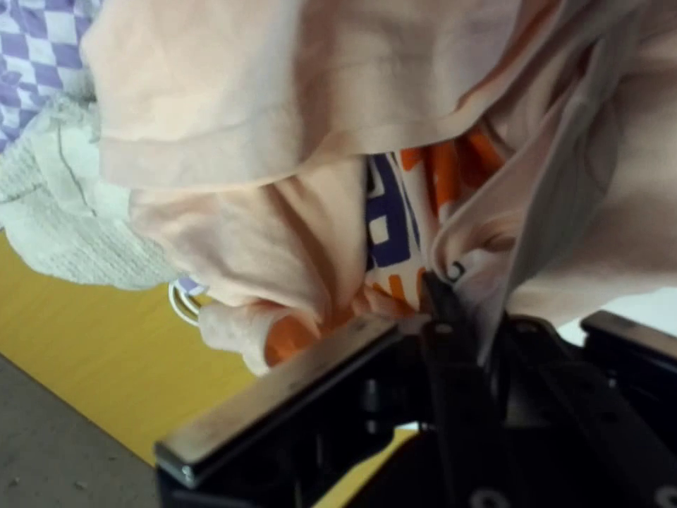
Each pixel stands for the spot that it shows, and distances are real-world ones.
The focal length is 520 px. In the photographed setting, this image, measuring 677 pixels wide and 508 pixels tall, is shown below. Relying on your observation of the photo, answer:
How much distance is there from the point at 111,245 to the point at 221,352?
8.14 inches

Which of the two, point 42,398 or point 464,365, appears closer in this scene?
point 464,365

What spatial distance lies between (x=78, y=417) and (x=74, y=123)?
22.03 inches

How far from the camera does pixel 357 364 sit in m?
0.112

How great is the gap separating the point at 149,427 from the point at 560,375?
2.255ft

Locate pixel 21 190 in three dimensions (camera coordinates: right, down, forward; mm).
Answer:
(-207, -42, 352)

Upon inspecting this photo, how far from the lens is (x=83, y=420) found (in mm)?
719

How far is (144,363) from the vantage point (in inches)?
24.02

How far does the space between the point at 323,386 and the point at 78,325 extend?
57.9 centimetres

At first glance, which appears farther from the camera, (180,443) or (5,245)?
(5,245)

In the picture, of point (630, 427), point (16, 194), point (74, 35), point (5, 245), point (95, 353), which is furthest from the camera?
point (95, 353)

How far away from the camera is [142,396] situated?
2.132 feet

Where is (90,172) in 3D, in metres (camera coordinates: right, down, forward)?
(-0.149, -0.049, 0.322)

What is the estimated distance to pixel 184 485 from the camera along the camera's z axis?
84 millimetres

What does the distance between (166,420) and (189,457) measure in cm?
63.8

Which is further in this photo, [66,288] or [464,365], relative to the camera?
[66,288]

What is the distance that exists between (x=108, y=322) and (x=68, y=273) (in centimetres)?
21.1

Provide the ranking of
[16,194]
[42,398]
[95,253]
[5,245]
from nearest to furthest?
[16,194]
[95,253]
[5,245]
[42,398]

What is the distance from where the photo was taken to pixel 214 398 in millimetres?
613

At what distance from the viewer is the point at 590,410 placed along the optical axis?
8.8 centimetres

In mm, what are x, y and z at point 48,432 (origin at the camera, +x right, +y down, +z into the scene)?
(-370, 229, 685)

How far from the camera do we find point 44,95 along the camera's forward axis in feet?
1.054

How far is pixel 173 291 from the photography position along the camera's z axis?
1.719 feet
